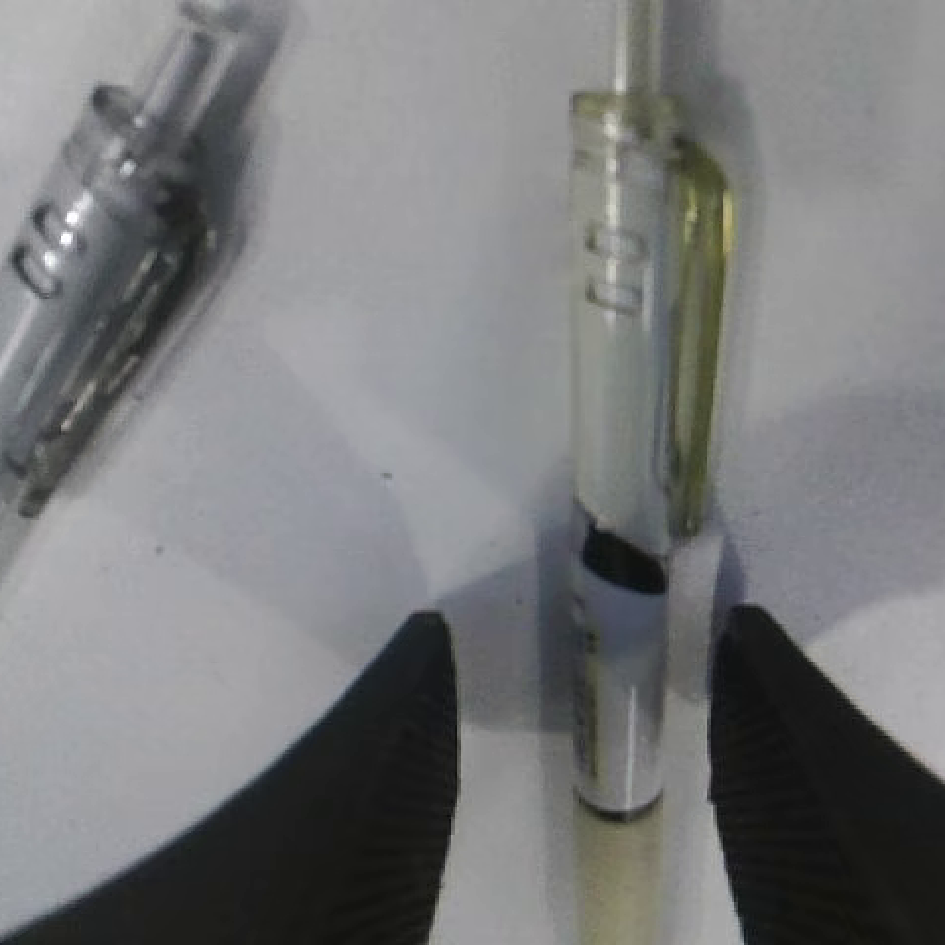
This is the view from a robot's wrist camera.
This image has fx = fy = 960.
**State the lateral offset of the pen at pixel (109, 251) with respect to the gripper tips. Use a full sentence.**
Relative to the jaws, the side-to-side position of the pen at pixel (109, 251) is 4.5 cm left.

